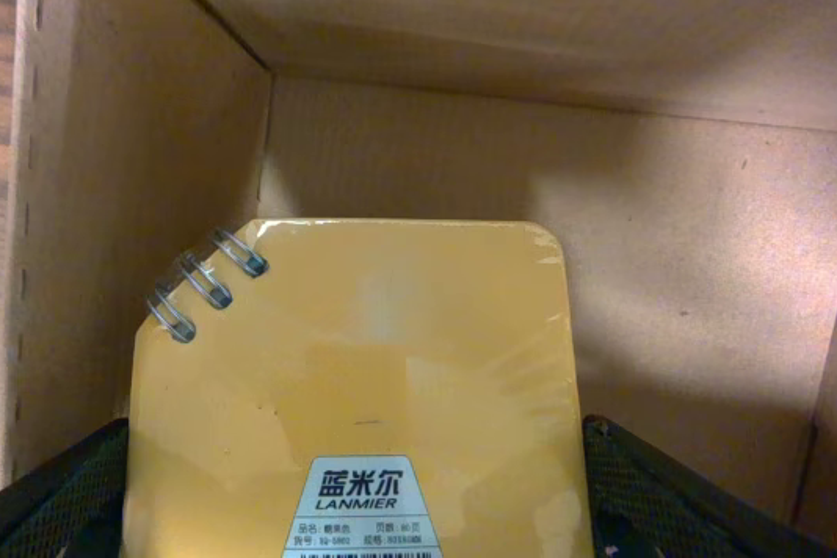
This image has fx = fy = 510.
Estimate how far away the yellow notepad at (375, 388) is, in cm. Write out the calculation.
Physical size ~ 7.6 cm
Edge pixels: (132, 388), (576, 388)
Size in pixels = 576 - 132 = 444 px
Depth = focal length * physical size / size in pixels = 510 * 7.6 / 444 = 8.7 cm
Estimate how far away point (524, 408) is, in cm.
8.5
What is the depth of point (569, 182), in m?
0.159
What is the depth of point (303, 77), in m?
0.166
